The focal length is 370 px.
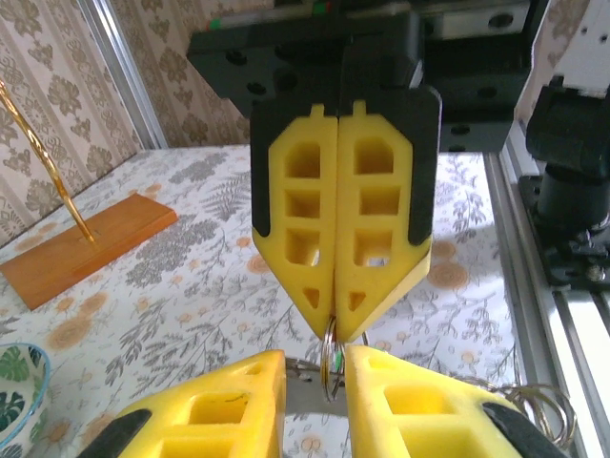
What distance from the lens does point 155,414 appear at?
0.06m

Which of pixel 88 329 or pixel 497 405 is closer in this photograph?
pixel 497 405

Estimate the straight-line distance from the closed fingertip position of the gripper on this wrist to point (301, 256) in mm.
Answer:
34

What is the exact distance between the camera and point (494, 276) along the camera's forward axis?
0.36 meters

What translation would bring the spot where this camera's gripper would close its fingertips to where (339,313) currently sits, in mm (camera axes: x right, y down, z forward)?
(7, -11, 9)

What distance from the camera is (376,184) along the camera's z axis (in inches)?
3.83

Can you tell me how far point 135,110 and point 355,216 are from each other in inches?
33.68

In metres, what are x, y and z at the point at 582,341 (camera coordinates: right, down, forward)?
(0.217, 0.088, 0.290)

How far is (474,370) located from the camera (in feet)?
0.93

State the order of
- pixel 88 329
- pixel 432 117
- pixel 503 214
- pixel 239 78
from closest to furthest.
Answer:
1. pixel 432 117
2. pixel 239 78
3. pixel 88 329
4. pixel 503 214

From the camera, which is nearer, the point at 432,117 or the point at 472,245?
the point at 432,117

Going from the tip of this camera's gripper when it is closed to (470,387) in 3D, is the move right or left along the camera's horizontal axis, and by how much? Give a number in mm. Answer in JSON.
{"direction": "right", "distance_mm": 29}

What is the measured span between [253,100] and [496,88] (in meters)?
0.08

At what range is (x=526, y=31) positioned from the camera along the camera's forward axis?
10.3cm

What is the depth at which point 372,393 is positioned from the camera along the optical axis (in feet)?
0.22

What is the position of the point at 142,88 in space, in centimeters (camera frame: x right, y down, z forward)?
(-36.3, -30.9, 80.6)

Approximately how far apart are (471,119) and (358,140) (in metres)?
0.06

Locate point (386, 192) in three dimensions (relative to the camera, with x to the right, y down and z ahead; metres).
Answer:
(0.021, -0.010, 0.098)

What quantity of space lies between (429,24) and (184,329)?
1.139 feet

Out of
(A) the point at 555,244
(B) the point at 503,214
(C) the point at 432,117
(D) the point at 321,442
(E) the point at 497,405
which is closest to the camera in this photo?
(E) the point at 497,405

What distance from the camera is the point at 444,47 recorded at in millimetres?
113

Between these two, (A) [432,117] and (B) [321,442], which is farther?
(B) [321,442]

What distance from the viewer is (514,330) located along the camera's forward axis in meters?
0.31

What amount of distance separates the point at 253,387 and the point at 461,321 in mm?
295

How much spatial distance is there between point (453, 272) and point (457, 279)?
0.01 m

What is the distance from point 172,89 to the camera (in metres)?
0.79

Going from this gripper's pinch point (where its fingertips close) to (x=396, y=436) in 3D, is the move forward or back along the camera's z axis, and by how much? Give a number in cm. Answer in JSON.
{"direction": "back", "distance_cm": 3.8}
